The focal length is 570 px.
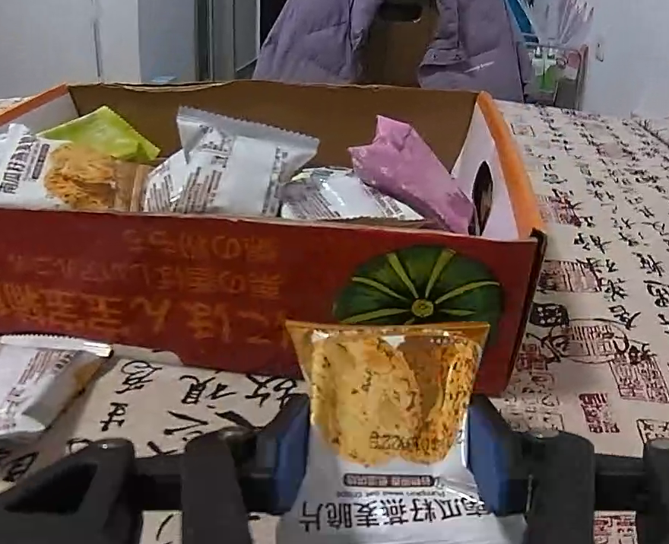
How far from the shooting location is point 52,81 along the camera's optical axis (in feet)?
8.63

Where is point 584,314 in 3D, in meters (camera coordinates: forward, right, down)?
(0.257, 0.121, 0.021)

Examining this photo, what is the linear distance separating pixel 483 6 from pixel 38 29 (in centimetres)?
246.9

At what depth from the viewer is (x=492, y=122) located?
299 mm

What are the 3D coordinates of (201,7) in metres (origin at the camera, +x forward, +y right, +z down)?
(3.360, -0.899, -1.715)

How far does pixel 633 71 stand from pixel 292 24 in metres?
0.96

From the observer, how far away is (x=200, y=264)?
19.4cm

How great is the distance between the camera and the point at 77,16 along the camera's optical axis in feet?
8.07

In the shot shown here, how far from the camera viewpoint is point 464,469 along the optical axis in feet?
0.42

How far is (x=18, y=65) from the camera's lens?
8.492ft

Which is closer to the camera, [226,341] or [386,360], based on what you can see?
[386,360]

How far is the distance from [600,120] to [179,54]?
3.00 metres

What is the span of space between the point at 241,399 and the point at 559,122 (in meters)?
0.51

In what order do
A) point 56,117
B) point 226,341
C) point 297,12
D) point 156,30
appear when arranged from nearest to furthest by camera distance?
point 226,341 → point 56,117 → point 297,12 → point 156,30

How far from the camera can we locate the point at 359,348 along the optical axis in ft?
0.48

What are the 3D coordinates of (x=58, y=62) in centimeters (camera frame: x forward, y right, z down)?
(258.1, -147.4, -108.9)

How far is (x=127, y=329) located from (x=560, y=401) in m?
0.17

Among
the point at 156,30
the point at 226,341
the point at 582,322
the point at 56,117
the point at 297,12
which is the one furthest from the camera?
the point at 156,30

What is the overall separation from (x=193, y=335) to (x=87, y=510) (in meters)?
0.15

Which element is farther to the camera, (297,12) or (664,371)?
(297,12)

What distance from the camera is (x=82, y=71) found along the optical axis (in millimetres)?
2603

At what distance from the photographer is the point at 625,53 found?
4.665 feet

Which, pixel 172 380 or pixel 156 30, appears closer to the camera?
pixel 172 380
